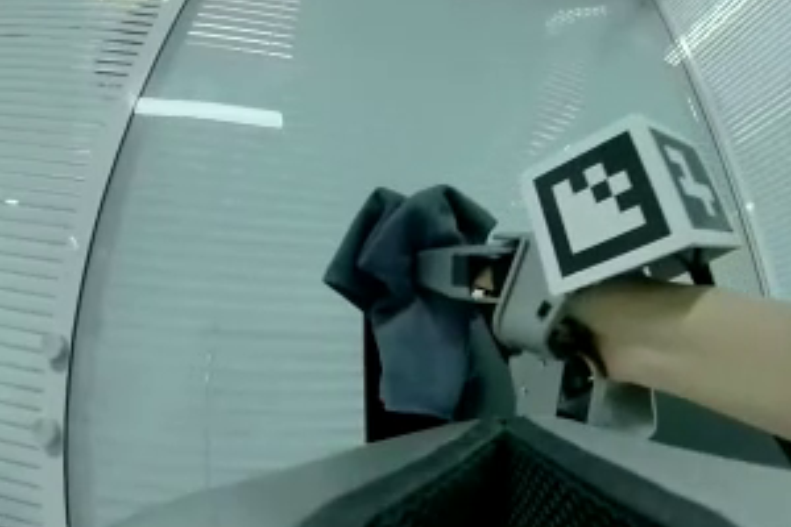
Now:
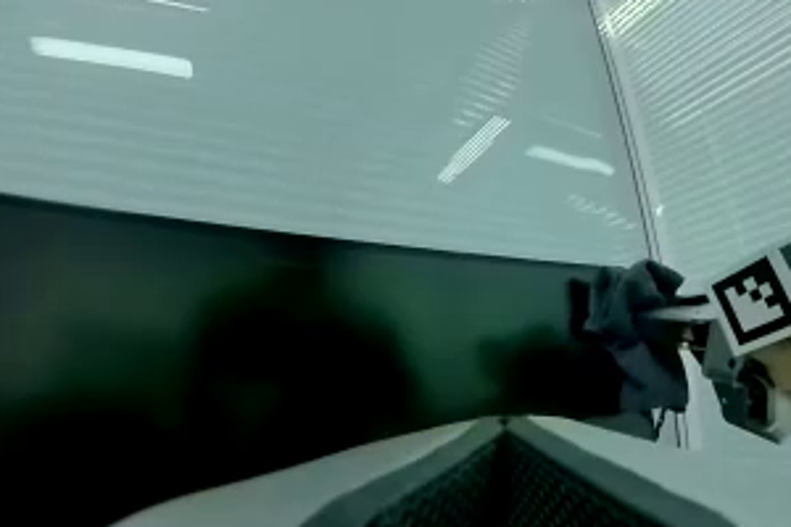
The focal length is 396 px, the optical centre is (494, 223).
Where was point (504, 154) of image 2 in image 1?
hidden
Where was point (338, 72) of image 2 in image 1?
[533, 160]
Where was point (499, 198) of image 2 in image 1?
hidden
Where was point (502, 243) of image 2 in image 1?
hidden
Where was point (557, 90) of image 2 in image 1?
hidden
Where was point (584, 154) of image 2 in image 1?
hidden
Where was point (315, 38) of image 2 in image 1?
[509, 131]
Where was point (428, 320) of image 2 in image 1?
hidden
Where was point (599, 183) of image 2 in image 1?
hidden
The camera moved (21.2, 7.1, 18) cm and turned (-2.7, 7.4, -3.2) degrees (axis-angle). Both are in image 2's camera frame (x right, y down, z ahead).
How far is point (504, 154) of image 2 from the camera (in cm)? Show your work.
Match in image 1: hidden, so can't triangulate
Depth ≈ 66.6 cm
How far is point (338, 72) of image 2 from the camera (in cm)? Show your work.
Match in image 1: (533, 160)
Lens distortion: too large to triangulate
Depth ≈ 53.9 cm
